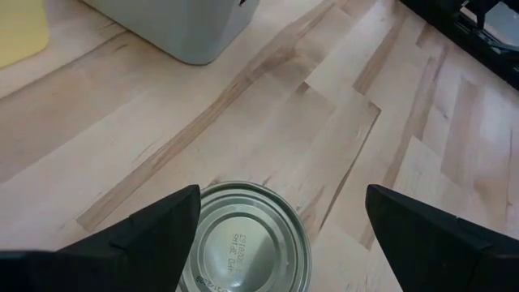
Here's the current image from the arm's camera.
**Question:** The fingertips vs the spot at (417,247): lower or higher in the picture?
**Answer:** higher

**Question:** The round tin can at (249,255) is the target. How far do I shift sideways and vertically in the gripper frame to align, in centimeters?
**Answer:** 1.9 centimeters left, 7.3 centimeters down

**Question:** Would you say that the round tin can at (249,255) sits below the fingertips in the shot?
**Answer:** yes

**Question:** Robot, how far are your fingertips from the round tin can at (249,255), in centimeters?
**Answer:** 8.8 centimeters

